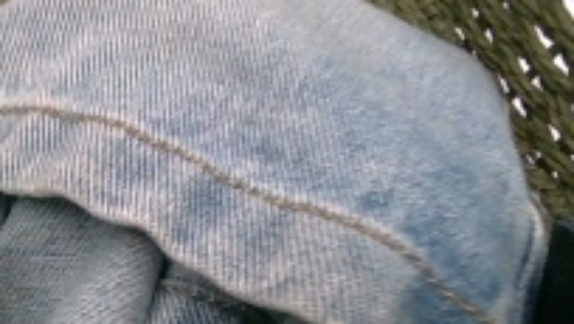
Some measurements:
camera range to point 32,215 (mm) = 98
lens-to-point 4,139 distance (mm) = 100
Euclidean distance point 63,215 to point 4,139 (mm) = 18
